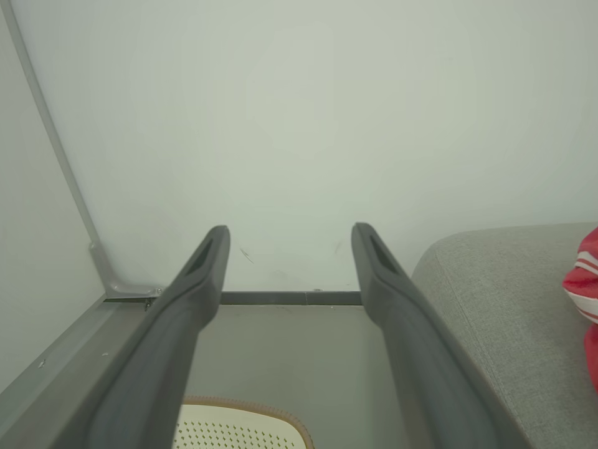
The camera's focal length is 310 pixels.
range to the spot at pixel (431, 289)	48 centimeters
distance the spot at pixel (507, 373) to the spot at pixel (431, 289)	18 centimeters
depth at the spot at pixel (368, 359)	75 centimeters
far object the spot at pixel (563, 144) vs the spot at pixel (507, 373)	the spot at pixel (563, 144)
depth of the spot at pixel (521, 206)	75 centimeters
